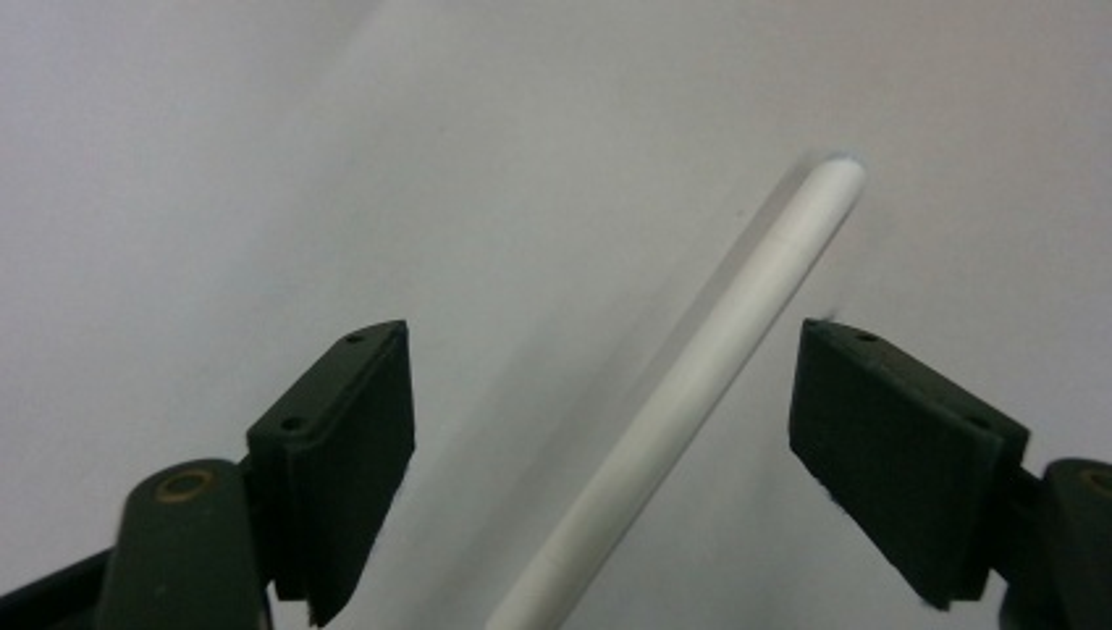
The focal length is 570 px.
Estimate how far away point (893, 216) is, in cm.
14.8
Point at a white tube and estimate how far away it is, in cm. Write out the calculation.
Pixel: (562, 570)
Edge pixels: (659, 385), (704, 418)
Apparent size = sqrt((704 - 659)^2 + (418 - 385)^2) = 56 px
Actual size: about 1.3 cm
Distance = focal length * actual size / apparent size = 570 * 1.3 / 56 = 13.2 cm
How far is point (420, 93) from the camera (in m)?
0.158
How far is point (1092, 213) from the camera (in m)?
0.146
